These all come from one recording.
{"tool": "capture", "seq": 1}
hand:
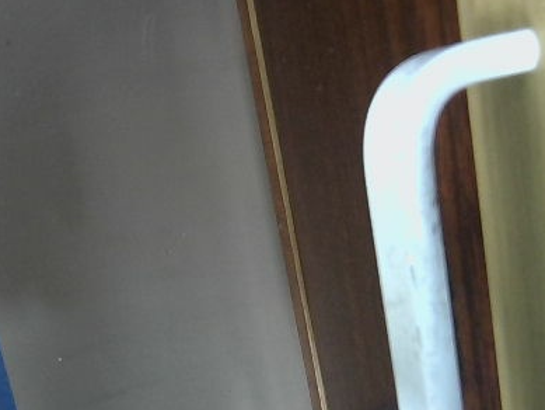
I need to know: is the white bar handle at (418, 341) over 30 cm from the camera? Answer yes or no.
no

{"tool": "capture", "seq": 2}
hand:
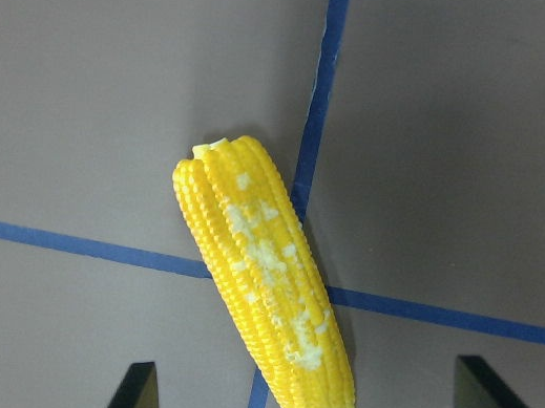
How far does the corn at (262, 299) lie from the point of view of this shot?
22.8 cm

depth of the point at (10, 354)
28.5 cm

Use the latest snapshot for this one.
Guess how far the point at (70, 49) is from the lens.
25.4 cm

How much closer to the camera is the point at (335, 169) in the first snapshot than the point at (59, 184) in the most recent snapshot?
4.6 cm

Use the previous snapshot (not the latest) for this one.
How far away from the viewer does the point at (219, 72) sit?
26.1 cm

